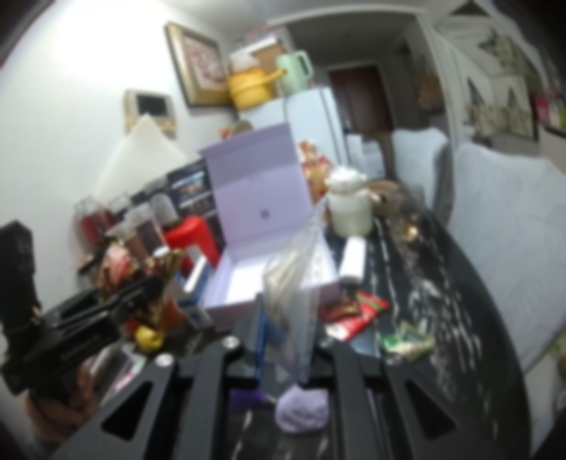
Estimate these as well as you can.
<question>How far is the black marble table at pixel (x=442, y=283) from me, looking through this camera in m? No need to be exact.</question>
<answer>0.29 metres.</answer>
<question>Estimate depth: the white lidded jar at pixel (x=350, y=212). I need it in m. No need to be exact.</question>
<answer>0.44 metres.</answer>
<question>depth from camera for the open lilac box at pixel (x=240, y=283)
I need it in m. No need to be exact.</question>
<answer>0.46 metres.</answer>
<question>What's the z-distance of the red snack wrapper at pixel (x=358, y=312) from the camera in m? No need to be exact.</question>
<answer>0.29 metres.</answer>
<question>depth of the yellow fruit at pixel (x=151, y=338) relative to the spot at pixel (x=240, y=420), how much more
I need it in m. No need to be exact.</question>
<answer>0.11 metres.</answer>
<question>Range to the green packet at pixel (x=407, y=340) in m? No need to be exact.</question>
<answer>0.22 metres.</answer>
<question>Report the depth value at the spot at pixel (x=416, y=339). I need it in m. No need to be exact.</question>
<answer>0.21 metres.</answer>
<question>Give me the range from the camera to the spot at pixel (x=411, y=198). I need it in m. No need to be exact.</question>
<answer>0.37 metres.</answer>
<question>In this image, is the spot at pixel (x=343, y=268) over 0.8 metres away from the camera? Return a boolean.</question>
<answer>False</answer>
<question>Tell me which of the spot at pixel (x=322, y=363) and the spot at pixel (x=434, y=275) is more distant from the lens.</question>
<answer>The spot at pixel (x=434, y=275).</answer>
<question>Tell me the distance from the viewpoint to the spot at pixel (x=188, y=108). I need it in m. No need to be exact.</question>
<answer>0.76 metres.</answer>
